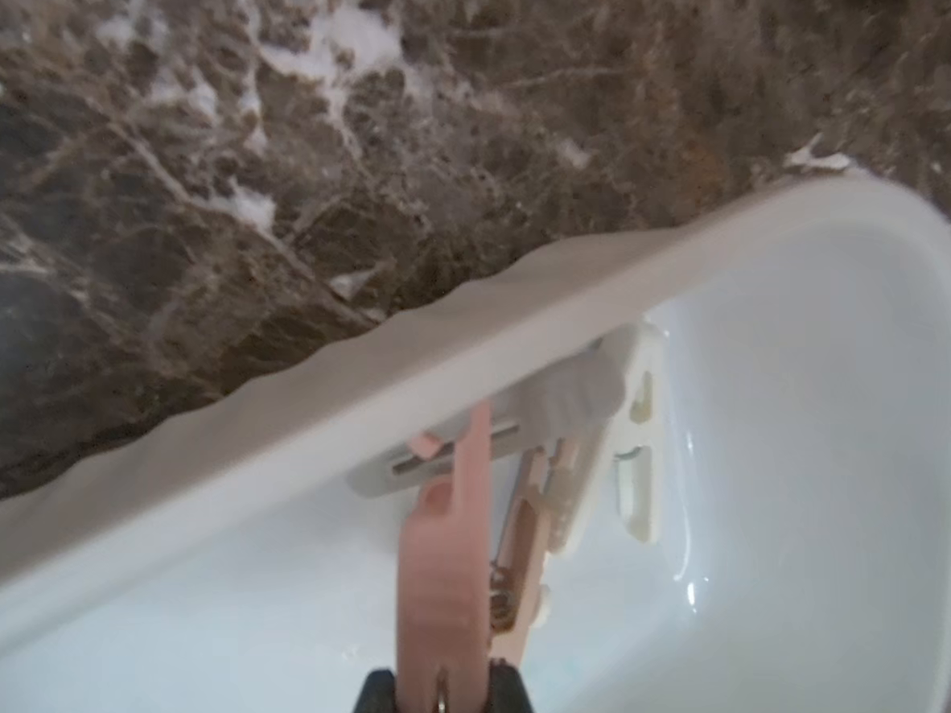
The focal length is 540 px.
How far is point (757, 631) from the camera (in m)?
0.157
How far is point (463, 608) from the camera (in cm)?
7.8
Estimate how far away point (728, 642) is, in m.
0.164
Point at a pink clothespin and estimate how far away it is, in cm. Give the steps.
Pixel: (436, 691)
Endpoints: (397, 633), (491, 633)
Size in pixels = 491 - 397 = 94 px
Actual size: about 1.4 cm
Distance from the camera = focal length * actual size / size in pixels = 540 * 1.4 / 94 = 8.0 cm
